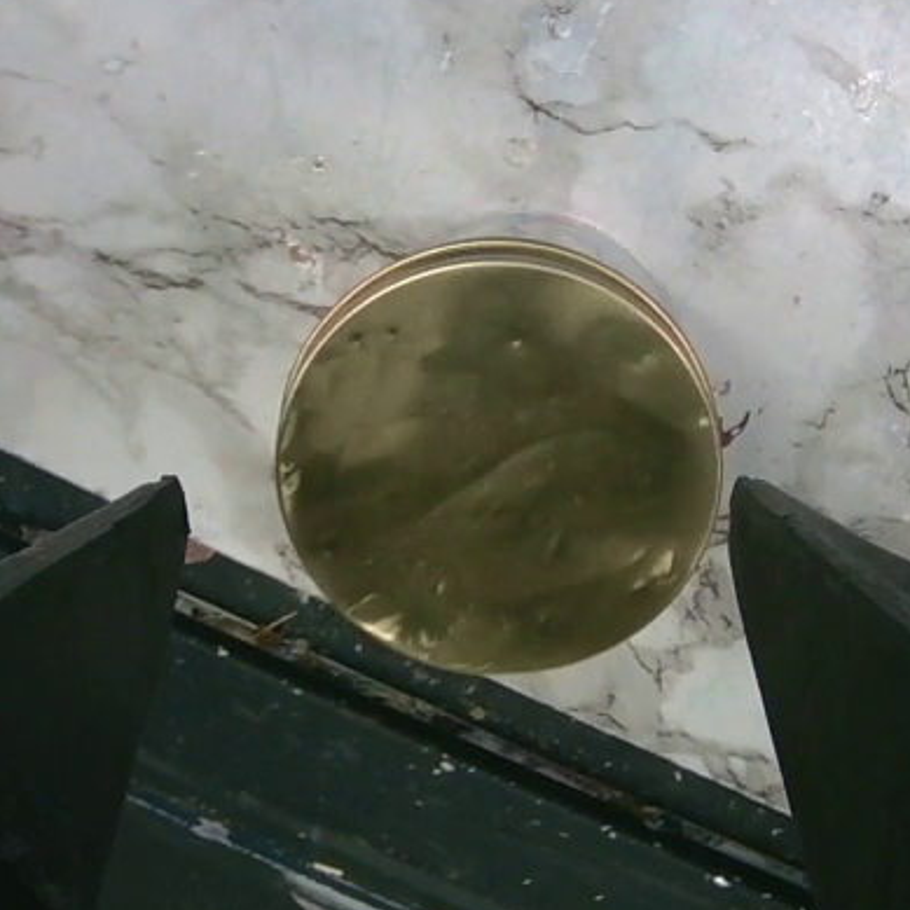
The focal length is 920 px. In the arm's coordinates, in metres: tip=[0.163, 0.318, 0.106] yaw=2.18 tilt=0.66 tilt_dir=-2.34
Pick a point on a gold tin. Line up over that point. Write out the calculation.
Gold tin: at (501, 455)
Spot straight below the gripper: (475, 470)
Gap right in the picture ≈ 0.005 m
Gap up in the picture ≈ 0.004 m
Picture right, in the arm's axes = (cos(yaw), sin(yaw)) = (cos(2.18), sin(2.18)) = (-0.572, 0.820)
Picture up, in the arm's axes = (-sin(yaw), cos(yaw)) = (-0.820, -0.572)
Move = gap right × picture right + gap up × picture up = 0.005 × (-0.572, 0.820) + 0.004 × (-0.820, -0.572) = (-0.006, 0.002) m
New position = tip + move = (0.163, 0.318) + (-0.006, 0.002) = (0.157, 0.320) m
Distance to move = √((-0.006)² + 0.002²) = 0.006 m
Lined up before moving (within 0.02 m)? 0.006 < 0.02, so yes
